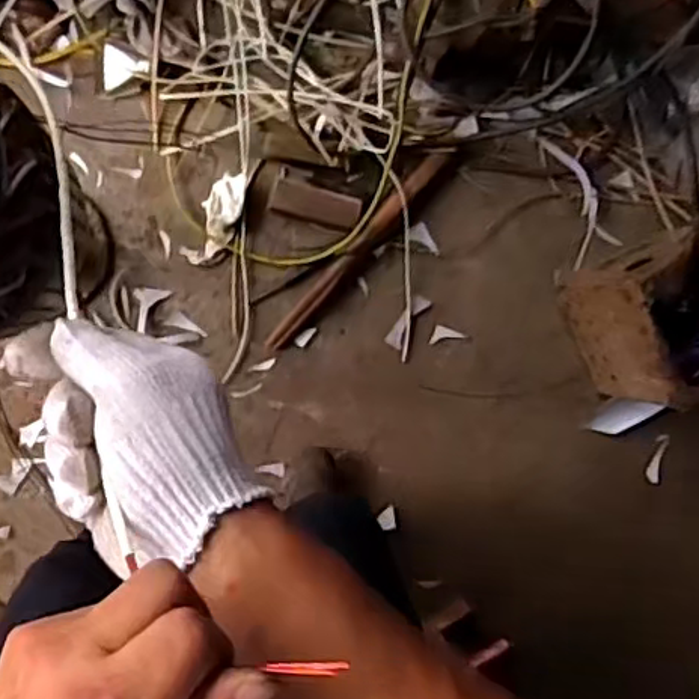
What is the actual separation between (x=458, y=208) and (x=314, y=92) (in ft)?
0.94

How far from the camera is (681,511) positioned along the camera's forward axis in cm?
138.3

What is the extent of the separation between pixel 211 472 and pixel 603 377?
3.510ft

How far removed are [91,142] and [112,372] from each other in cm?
96.4

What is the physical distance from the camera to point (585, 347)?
1330mm

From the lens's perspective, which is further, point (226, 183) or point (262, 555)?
point (226, 183)

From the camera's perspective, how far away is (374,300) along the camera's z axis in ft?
4.30

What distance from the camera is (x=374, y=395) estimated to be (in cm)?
132.8

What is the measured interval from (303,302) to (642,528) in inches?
25.08

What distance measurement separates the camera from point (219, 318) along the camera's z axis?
1.26 m

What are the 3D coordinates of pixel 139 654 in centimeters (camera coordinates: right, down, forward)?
(-6.8, 9.8, 26.6)

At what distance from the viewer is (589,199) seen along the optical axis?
1.38 meters

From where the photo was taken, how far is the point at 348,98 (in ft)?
4.10

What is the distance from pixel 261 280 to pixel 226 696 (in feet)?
3.39

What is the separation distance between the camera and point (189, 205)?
1.25 m

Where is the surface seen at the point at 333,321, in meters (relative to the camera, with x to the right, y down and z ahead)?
(-0.031, -0.040, 1.301)

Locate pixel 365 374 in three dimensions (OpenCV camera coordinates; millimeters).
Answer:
(16, 39, 1321)

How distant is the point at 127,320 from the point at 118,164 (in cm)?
22.6

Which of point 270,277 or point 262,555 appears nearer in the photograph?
point 262,555

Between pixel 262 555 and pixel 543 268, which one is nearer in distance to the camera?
pixel 262 555

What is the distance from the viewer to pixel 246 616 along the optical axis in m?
0.34
